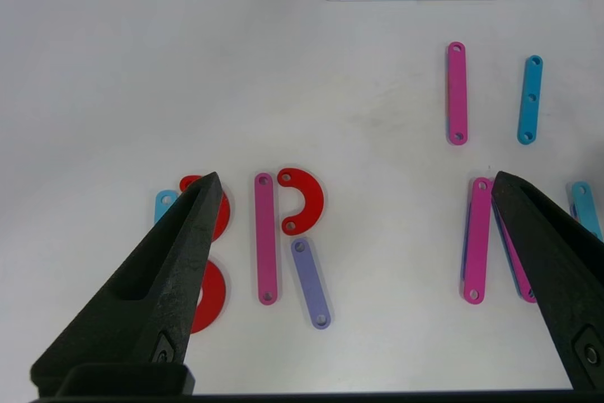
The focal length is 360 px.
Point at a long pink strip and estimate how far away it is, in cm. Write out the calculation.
Pixel: (479, 220)
Endpoints: (472, 303), (482, 177)
Span in pixels = √((482 - 472)² + (303 - 177)²) = 126 px
Actual span ≈ 13.0 cm
Distance from the camera = focal length × actual span / span in pixels = 360 × 13.0 / 126 = 37.1 cm
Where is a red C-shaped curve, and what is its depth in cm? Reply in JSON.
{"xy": [295, 178], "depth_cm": 37.3}
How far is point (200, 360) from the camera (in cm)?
32.2
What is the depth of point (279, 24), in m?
0.428
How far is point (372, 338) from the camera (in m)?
0.339
